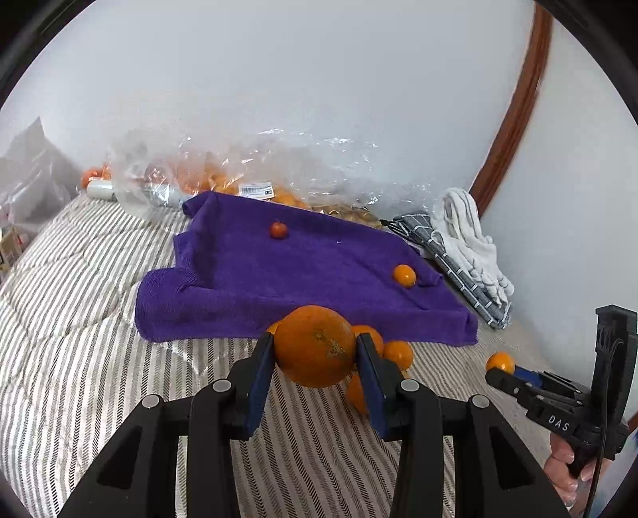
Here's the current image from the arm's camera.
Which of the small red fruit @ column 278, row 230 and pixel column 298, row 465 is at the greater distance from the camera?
the small red fruit @ column 278, row 230
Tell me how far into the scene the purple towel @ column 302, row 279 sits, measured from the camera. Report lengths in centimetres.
27.1 cm
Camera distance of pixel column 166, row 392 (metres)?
0.124 m
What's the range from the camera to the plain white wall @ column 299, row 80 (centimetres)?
34.7 cm
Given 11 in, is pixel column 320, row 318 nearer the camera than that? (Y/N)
Y
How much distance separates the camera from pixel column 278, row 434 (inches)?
5.2 in
